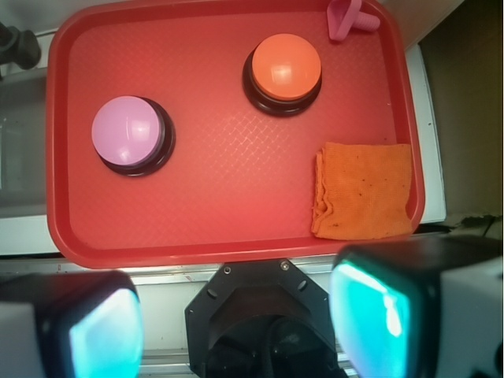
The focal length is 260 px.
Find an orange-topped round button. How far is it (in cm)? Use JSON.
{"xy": [282, 67], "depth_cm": 24.6}
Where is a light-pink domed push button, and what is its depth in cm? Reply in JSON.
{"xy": [130, 131], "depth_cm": 25.3}
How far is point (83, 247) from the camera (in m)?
0.277
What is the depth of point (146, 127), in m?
0.253
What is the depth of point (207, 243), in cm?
28.4
